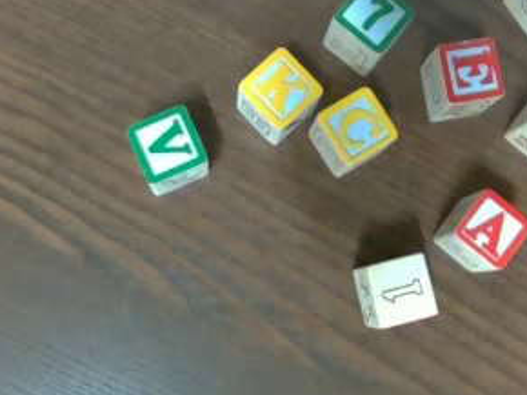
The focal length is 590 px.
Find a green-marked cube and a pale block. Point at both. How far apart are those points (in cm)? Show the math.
Green-marked cube: pixel (162, 135), depth: about 27.6 cm
Pale block: pixel (393, 283), depth: about 27.7 cm
Gap in the image plane: about 12.8 cm
Depth gap = 27.7 - 27.6 = 0.1 cm
Total distance = sqrt(gap in the image plane^2 + depth gap^2) = sqrt(12.8^2 + 0.1^2) = 12.8 cm
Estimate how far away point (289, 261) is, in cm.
30.6
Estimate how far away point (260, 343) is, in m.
0.303
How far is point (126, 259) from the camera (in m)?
0.302
